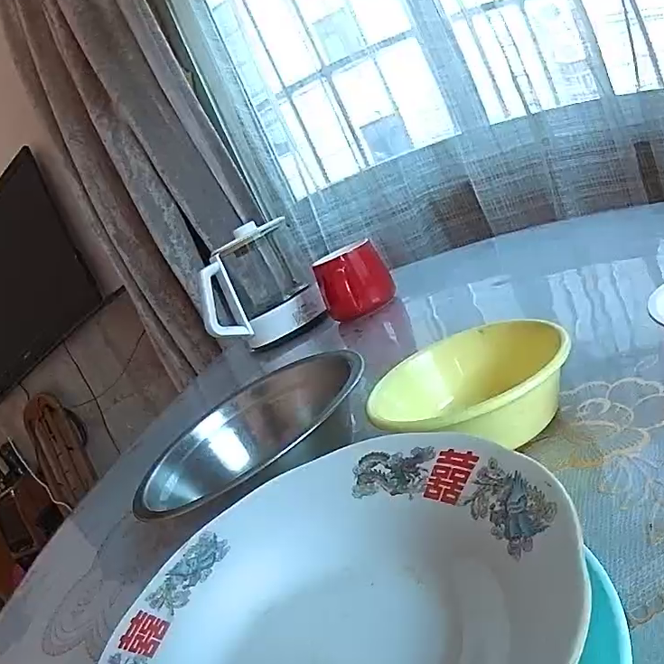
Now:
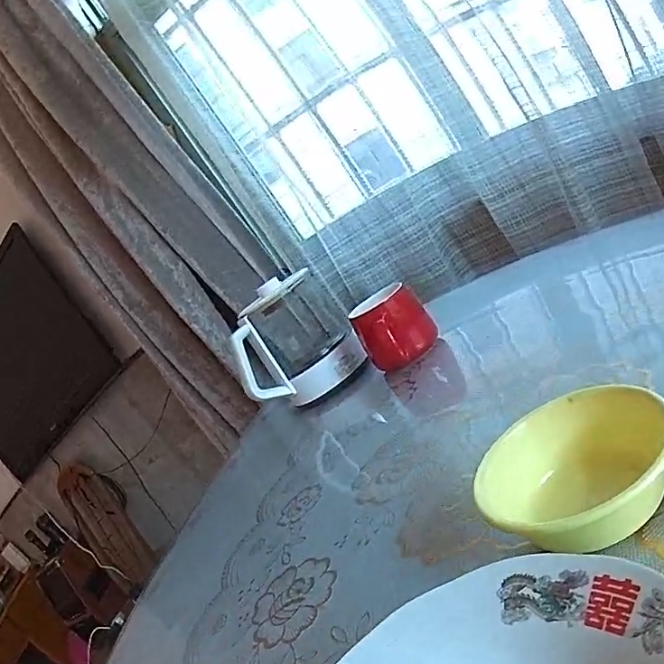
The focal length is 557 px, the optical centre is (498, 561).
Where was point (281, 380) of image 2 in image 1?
[241, 320]
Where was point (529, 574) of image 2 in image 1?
[384, 451]
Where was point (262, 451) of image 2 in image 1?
[213, 386]
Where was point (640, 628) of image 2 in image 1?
[472, 495]
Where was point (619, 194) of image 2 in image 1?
[605, 193]
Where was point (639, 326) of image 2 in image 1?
[578, 292]
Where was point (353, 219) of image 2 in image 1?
[345, 186]
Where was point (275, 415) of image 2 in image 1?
[234, 357]
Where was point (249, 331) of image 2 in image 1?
[219, 268]
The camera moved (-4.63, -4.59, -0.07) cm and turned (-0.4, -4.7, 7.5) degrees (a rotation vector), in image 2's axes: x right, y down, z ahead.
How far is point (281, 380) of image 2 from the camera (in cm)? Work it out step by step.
In image 1: (241, 320)
Lens distortion: too large to triangulate
Depth ≈ 67.2 cm
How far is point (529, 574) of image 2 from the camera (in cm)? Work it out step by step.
In image 1: (384, 451)
Lens distortion: small
Corrected for the turn = (384, 451) rotated by (0.4, 4.7, -7.5) degrees = (417, 461)
Shift in y = 461 − 574 = -113 px
Pixels from centre = 461 − 561 = -100 px
Depth = (focal length × move down − pixels from centre × move ahead) ÷ shift = (557 × (-4.59) − (-100) × (-0.07)) ÷ (-113) = (-2556.63 − 7) ÷ (-113) = -2563.63 ÷ (-113) = 22.7 cm
